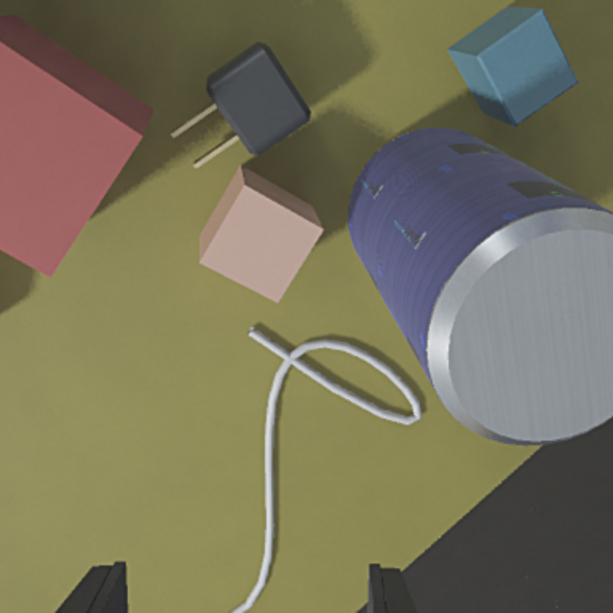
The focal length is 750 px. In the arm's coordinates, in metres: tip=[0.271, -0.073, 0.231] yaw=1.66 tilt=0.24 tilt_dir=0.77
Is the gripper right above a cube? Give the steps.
Cube: pixel (259, 235)
Spot straight below the gripper: (223, 238)
Error right in the image ≈ 0.012 m
Error up in the image ≈ 0.001 m
Image right, in the arm's axes = (cos(yaw), sin(yaw)) = (cos(1.66), sin(1.66)) = (-0.089, 0.996)
Image up, in the arm's axes = (-sin(yaw), cos(yaw)) = (-0.996, -0.089)
Move = error right × image right + error up × image up = 0.012 × (-0.089, 0.996) + 0.001 × (-0.996, -0.089) = (-0.002, 0.012) m
New position = tip + move = (0.271, -0.073) + (-0.002, 0.012) = (0.269, -0.061) m
Distance to move = √((-0.002)² + 0.012²) = 0.012 m
Lined up (within 0.02 m)? 0.012 < 0.02, so yes
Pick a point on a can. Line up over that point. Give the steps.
Can: pixel (510, 286)
Spot straight below the gripper: (223, 238)
Error right in the image ≈ 0.066 m
Error up in the image ≈ 0.015 m, ignoring height (the point only appears below the landing spot because of the viewpoint)
Image right, in the arm's axes = (cos(yaw), sin(yaw)) = (cos(1.66), sin(1.66)) = (-0.089, 0.996)
Image up, in the arm's axes = (-sin(yaw), cos(yaw)) = (-0.996, -0.089)
Move = error right × image right + error up × image up = 0.066 × (-0.089, 0.996) + 0.015 × (-0.996, -0.089) = (-0.021, 0.064) m
New position = tip + move = (0.271, -0.073) + (-0.021, 0.064) = (0.250, -0.009) m
Distance to move = √((-0.021)² + 0.064²) = 0.067 m
Already lined up (within 0.02 m)? 0.067 ≥ 0.02, so no
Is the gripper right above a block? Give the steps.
Block: pixel (27, 139)
Spot straight below the gripper: (223, 238)
Error right in the image ≈ -0.054 m
Error up in the image ≈ 0.038 m
Image right, in the arm's axes = (cos(yaw), sin(yaw)) = (cos(1.66), sin(1.66)) = (-0.089, 0.996)
Image up, in the arm's axes = (-sin(yaw), cos(yaw)) = (-0.996, -0.089)
Move = error right × image right + error up × image up = -0.054 × (-0.089, 0.996) + 0.038 × (-0.996, -0.089) = (-0.033, -0.057) m
New position = tip + move = (0.271, -0.073) + (-0.033, -0.057) = (0.238, -0.130) m
Distance to move = √((-0.033)² + (-0.057)²) = 0.066 m
Lined up (within 0.02 m)? 0.066 ≥ 0.02, so no
